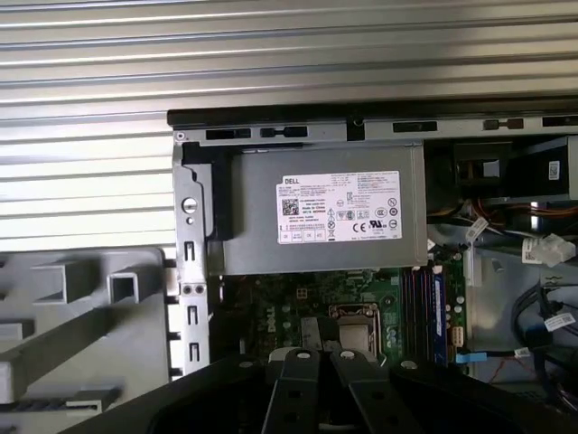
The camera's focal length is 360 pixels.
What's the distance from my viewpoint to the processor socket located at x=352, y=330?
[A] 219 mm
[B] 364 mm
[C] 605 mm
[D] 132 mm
B
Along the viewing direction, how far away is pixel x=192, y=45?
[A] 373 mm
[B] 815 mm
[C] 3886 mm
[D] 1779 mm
A
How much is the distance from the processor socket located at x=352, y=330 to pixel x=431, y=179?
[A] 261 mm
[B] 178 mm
B
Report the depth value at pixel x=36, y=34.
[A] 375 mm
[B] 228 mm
A
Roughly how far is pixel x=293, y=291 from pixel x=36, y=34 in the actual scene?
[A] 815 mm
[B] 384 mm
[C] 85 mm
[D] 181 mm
B
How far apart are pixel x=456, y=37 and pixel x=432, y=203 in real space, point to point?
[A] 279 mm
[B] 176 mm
B
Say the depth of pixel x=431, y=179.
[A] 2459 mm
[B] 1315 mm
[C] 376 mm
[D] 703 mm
C
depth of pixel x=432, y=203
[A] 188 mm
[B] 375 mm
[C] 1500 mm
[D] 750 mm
B
